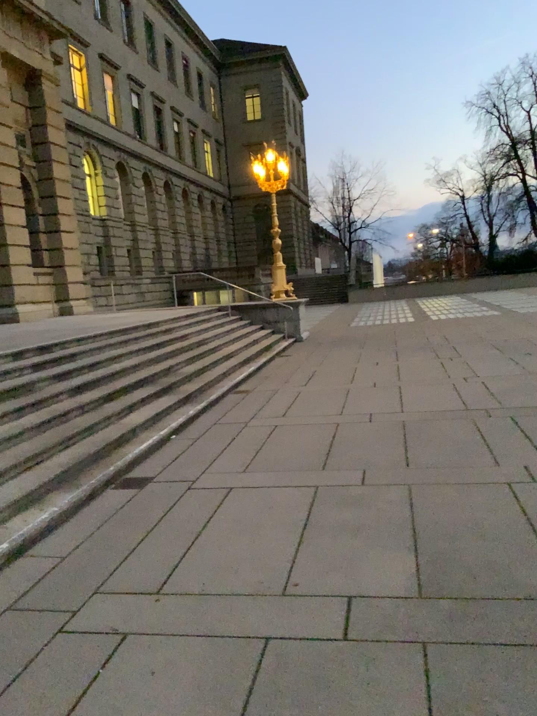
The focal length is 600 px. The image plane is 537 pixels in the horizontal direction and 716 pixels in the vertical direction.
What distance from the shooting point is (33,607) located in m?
3.37

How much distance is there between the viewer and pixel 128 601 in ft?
11.0

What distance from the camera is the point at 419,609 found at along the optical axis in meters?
3.00

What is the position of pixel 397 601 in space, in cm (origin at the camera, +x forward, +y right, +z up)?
(310, 68, -131)

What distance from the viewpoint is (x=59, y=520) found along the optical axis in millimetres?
4551

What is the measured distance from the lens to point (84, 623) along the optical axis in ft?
10.3

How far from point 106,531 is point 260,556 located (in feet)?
4.18

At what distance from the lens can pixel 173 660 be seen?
9.14ft

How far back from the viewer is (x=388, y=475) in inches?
194

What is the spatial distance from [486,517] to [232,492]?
1.99 m

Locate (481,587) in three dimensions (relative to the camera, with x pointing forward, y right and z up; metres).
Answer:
(3.15, 1.13, -1.26)

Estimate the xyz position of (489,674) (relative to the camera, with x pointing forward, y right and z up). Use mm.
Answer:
(2486, 928, -1353)

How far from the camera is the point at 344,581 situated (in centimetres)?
335

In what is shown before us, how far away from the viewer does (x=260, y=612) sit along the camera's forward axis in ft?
10.2
